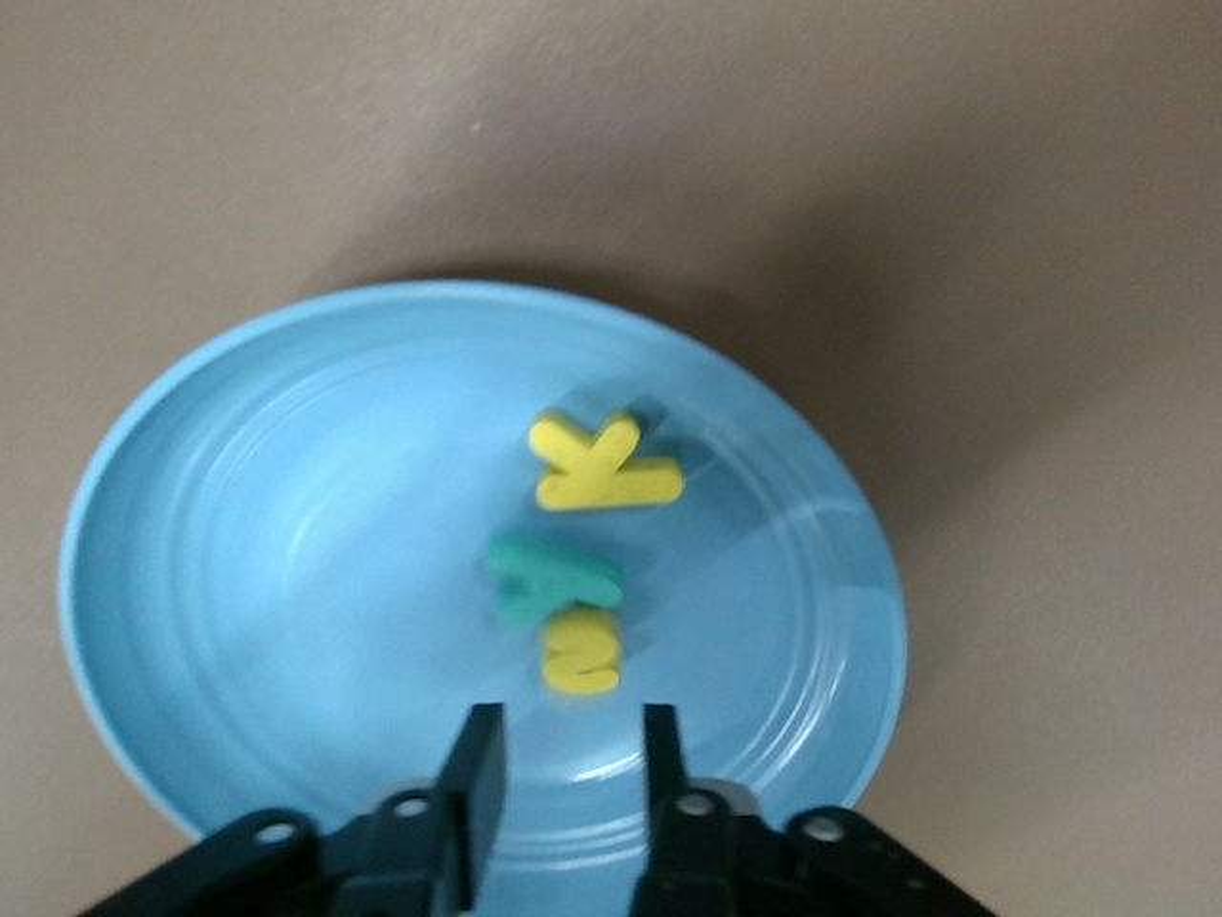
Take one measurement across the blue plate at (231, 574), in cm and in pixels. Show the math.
Real size ≈ 18.9 cm
Opposite edges: (82, 480), (895, 712)
Size in pixels = √((895 - 82)² + (712 - 480)²) = 845 px
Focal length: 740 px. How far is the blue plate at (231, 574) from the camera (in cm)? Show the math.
Distance from the camera = focal length · real size / size in pixels = 740 · 18.9 / 845 = 16.6 cm
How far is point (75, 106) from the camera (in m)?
0.149
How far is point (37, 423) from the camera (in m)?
0.178
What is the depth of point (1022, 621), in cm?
19.8
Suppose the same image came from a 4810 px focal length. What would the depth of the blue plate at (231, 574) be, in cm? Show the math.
Distance from the camera = focal length · real size / size in pixels = 4810 · 18.9 / 845 = 107.6 cm
